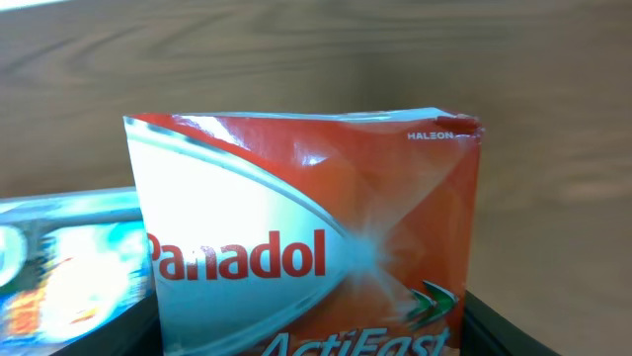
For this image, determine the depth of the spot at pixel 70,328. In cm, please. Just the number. 29
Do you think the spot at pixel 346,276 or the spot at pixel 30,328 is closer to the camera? spot at pixel 346,276
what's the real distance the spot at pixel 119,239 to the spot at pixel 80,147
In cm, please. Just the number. 14
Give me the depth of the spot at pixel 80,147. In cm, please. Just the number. 37
